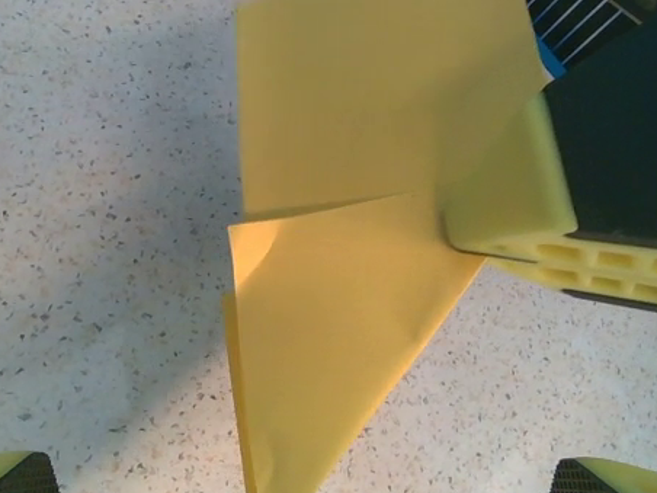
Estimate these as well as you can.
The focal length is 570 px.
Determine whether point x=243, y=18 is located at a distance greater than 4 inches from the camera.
Yes
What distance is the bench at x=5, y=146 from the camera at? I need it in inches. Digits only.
9.8
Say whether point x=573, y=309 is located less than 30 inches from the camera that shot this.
Yes
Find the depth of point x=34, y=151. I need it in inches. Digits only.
10.1
